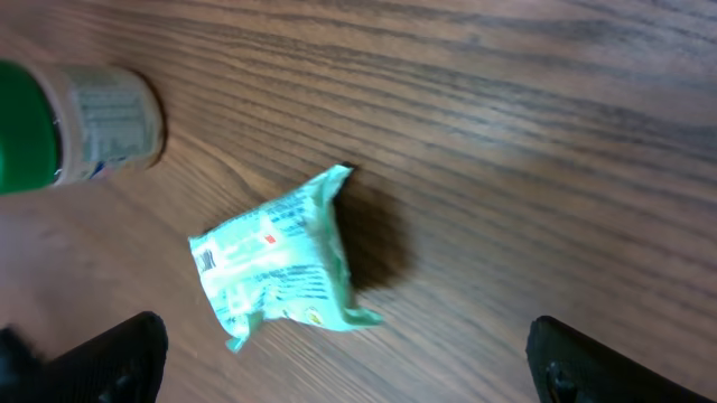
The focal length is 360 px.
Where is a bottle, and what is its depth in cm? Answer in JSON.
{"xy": [81, 116], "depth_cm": 18.6}
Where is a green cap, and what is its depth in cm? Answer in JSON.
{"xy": [28, 138], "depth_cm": 16.8}
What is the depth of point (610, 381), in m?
0.07
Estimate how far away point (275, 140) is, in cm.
19.4
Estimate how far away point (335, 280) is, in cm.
15.8
